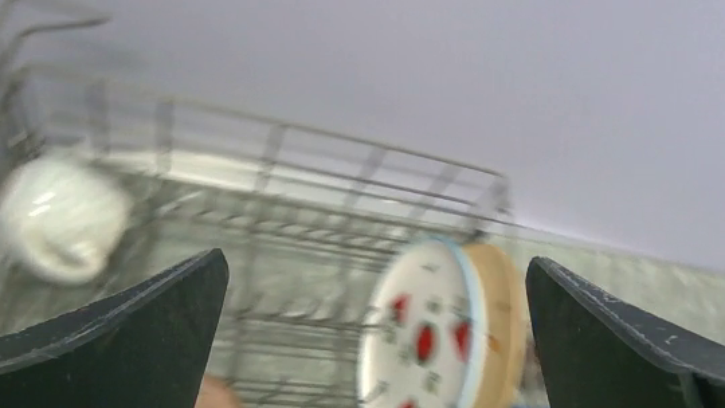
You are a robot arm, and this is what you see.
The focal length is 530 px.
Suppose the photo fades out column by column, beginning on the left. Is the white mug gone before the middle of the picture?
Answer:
yes
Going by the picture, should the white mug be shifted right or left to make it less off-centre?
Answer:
right
